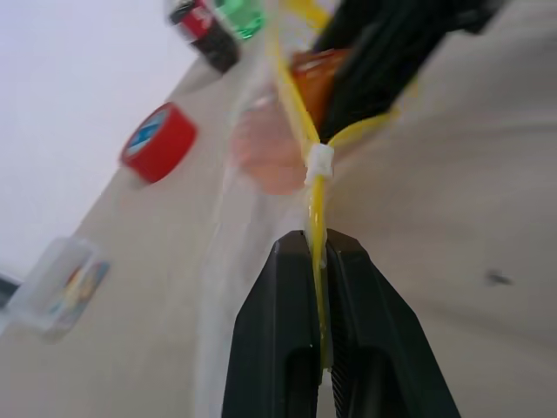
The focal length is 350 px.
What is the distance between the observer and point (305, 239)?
0.083 meters

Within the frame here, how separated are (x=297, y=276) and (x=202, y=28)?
52.4 cm

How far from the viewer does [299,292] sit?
67mm

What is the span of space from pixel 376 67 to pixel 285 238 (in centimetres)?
7.4

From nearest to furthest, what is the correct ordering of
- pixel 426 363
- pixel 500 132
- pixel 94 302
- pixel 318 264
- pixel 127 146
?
pixel 426 363 → pixel 318 264 → pixel 500 132 → pixel 94 302 → pixel 127 146

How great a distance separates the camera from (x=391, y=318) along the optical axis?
64mm

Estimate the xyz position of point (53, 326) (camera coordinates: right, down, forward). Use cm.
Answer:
(-24.9, 12.7, 37.6)

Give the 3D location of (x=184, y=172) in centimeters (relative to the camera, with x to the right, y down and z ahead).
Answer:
(-12.0, -5.0, 43.6)

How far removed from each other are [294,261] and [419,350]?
0.029 m

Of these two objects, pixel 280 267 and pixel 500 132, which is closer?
pixel 280 267

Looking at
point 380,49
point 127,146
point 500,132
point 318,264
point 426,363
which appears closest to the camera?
point 426,363

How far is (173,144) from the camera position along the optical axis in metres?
0.457

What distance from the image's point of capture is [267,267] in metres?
0.075

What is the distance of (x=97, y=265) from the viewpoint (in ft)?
1.320

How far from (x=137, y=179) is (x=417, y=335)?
0.539 m

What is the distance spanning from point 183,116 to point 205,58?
0.446 ft

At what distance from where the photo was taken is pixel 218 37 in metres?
0.515

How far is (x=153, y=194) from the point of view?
457mm

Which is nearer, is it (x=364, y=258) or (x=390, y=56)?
(x=364, y=258)

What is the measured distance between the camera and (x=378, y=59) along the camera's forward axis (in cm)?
11.7

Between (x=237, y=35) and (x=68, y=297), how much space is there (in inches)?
18.77

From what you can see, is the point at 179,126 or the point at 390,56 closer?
the point at 390,56

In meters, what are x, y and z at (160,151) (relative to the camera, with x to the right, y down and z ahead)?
(-0.156, -0.081, 0.452)
